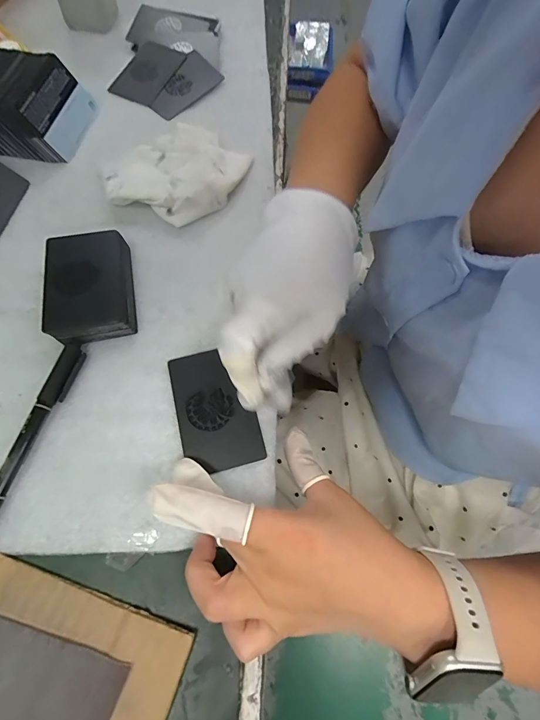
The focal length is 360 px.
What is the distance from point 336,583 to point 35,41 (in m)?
0.691

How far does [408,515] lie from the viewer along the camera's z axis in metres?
0.358

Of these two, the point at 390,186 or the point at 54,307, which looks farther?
the point at 54,307

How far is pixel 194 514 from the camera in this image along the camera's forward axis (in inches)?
7.24

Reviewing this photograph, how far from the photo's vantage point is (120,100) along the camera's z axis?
38.9 cm

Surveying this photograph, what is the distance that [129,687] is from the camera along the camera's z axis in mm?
185

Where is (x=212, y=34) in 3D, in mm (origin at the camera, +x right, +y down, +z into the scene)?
(-66, -373, 417)

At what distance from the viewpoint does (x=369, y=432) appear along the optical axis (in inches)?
15.01

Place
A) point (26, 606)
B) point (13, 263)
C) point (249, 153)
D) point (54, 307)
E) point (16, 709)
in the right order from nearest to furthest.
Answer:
point (16, 709) < point (26, 606) < point (54, 307) < point (13, 263) < point (249, 153)

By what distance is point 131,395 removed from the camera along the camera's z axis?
256 mm

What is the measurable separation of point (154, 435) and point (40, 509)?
78 mm

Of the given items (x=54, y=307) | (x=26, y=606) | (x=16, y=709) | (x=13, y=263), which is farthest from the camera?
(x=13, y=263)

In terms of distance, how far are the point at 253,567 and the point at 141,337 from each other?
17.6cm

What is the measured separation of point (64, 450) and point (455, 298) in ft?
0.849

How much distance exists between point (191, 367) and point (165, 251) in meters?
0.114

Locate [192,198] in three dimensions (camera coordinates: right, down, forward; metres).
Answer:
(-0.064, -0.134, 0.303)

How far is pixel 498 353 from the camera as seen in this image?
0.590 feet

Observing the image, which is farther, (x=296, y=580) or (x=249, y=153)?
(x=249, y=153)

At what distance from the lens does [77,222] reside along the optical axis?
320 millimetres

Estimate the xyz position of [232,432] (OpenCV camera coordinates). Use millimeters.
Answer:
(-26, 49, 247)

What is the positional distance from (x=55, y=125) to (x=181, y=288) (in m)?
0.205

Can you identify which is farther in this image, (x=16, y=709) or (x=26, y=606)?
(x=26, y=606)

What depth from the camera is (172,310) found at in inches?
11.23
